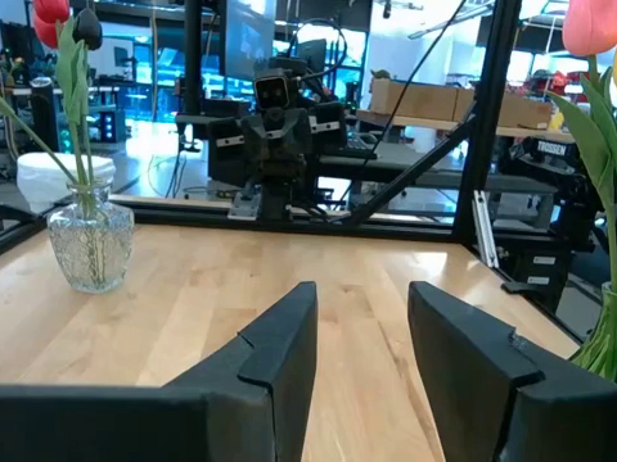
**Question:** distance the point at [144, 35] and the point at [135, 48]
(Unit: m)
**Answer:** 0.170 m

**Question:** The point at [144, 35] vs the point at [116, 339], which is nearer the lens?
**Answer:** The point at [116, 339]

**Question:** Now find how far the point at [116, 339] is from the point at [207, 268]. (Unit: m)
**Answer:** 0.191 m

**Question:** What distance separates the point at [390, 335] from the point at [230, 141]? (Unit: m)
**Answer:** 0.344 m

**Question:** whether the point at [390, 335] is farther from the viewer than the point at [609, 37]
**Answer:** Yes

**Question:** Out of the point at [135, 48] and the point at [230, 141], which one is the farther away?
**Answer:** The point at [135, 48]

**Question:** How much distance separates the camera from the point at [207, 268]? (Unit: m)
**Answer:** 0.591 m

